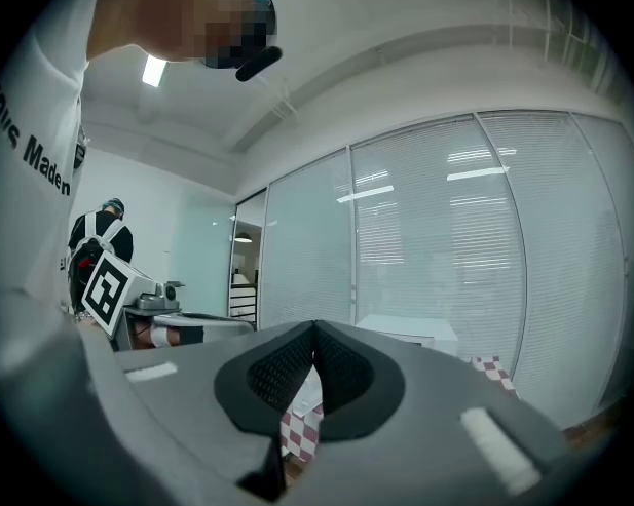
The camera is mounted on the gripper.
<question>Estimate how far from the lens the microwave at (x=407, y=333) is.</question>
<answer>0.6 m</answer>
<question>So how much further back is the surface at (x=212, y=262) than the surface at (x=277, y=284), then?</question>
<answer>0.6 m</answer>
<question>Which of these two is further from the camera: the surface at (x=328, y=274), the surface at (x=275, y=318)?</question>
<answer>the surface at (x=275, y=318)</answer>
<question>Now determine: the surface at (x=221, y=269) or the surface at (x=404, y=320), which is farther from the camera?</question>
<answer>the surface at (x=221, y=269)</answer>
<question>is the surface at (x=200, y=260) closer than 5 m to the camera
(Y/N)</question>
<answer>Y</answer>
